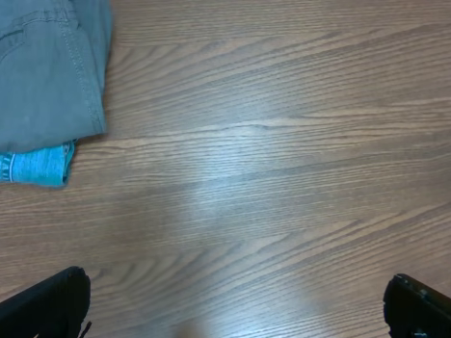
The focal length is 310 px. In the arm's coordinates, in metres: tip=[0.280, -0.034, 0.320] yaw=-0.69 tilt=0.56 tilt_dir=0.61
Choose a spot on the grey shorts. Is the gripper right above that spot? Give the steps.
Grey shorts: pixel (13, 78)
Where the gripper would land: (196, 218)
Gap right in the image ≈ -0.191 m
Gap up in the image ≈ 0.145 m
Image right, in the arm's axes = (cos(yaw), sin(yaw)) = (cos(-0.69), sin(-0.69)) = (0.771, -0.637)
Image up, in the arm's axes = (-sin(yaw), cos(yaw)) = (0.637, 0.771)
Move = gap right × image right + gap up × image up = -0.191 × (0.771, -0.637) + 0.145 × (0.637, 0.771) = (-0.055, 0.233) m
Goal = tip + move = (0.280, -0.034) + (-0.055, 0.233) = (0.225, 0.199) m
Distance to move = √((-0.055)² + 0.233²) = 0.239 m
Lined up (within 0.02 m)? 0.239 ≥ 0.02, so no
